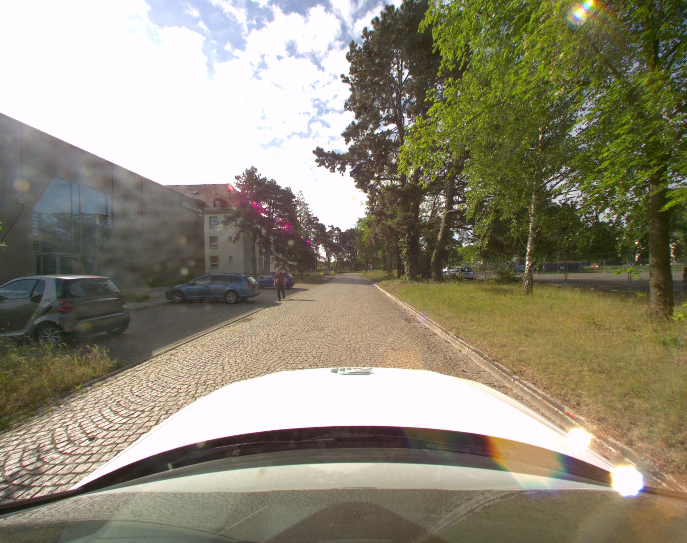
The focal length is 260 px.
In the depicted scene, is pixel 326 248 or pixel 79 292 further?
pixel 326 248

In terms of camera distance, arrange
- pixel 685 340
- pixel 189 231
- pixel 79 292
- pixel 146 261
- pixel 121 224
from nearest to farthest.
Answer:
1. pixel 685 340
2. pixel 79 292
3. pixel 121 224
4. pixel 146 261
5. pixel 189 231

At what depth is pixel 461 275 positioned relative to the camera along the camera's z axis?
2185 centimetres

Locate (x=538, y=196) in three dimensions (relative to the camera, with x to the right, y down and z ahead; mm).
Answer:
(7129, -2724, 9644)

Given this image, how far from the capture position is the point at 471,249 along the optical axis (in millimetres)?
59375

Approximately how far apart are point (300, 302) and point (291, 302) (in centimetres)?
44

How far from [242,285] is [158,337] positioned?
641 centimetres

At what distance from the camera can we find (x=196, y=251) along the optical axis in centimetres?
3113

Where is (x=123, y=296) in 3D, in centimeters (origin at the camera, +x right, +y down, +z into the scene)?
(-586, 69, 671)

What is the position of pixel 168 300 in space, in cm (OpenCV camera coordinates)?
(-943, 159, 1351)

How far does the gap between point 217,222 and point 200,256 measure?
15.0 metres

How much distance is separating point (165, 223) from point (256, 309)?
22019 millimetres

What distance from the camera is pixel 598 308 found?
661cm

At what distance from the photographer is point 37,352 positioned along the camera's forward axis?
3.73 metres

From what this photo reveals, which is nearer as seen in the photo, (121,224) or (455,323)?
(455,323)

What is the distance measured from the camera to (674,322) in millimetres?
4576

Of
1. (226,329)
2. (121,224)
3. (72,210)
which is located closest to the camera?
(226,329)

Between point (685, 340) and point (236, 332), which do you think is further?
point (236, 332)

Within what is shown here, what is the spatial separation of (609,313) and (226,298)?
1381 centimetres

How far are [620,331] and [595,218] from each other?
637 cm

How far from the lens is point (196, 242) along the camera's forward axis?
102ft

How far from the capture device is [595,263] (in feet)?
44.2

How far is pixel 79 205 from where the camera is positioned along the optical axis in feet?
58.6
